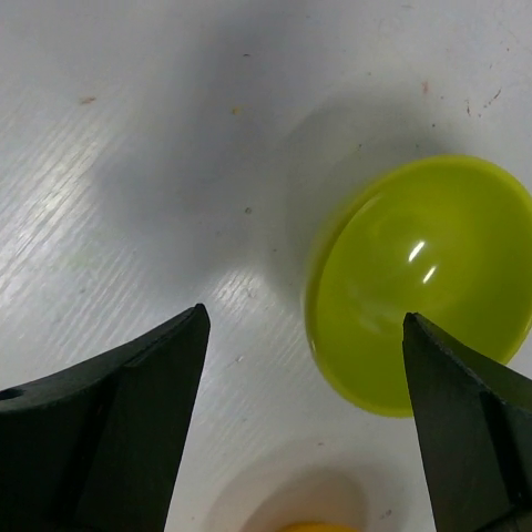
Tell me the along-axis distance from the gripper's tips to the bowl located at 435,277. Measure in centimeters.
roughly 5.5 centimeters
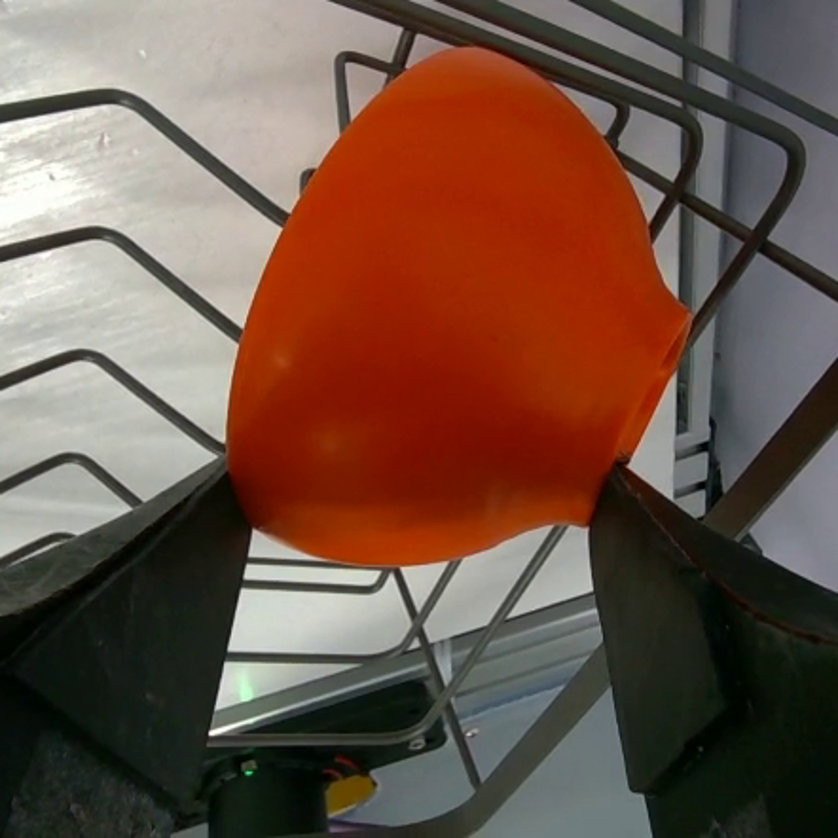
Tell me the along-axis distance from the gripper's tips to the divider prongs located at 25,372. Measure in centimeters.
roughly 6.2 centimeters
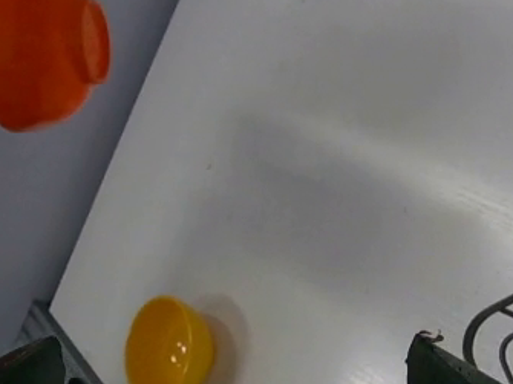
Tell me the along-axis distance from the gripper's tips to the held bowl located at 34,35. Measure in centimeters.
roughly 23.9 centimeters
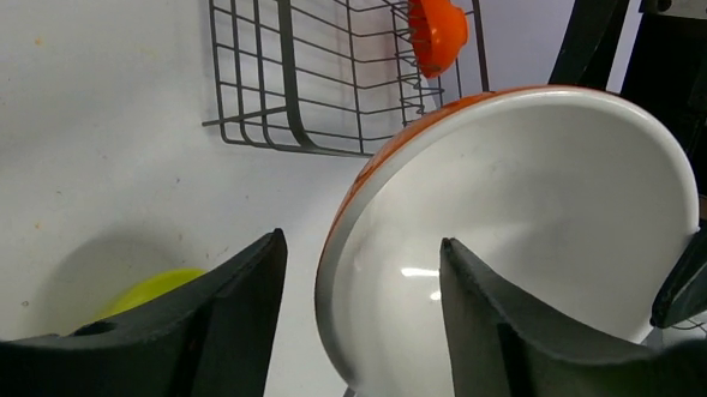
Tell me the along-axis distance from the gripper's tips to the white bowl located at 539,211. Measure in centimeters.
roughly 1.3 centimeters
